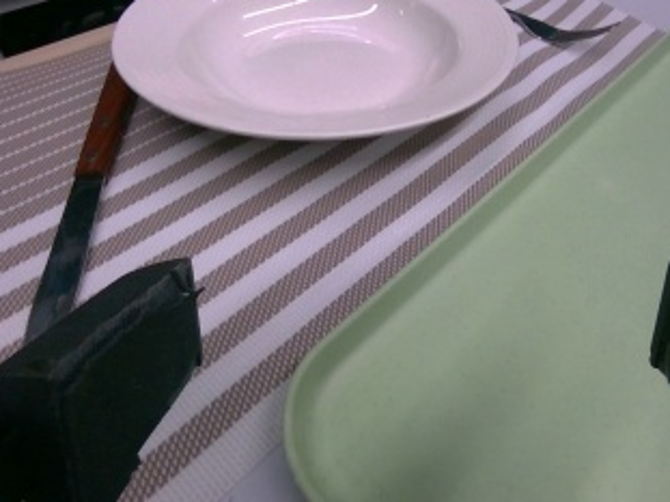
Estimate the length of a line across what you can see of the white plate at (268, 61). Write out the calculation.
Actual size ≈ 19.1 cm
Edges: (117, 62), (511, 62)
Size in the image = 511 - 117 = 394 px
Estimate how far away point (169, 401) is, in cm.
7.7
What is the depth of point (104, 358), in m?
0.061
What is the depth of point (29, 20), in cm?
141.9
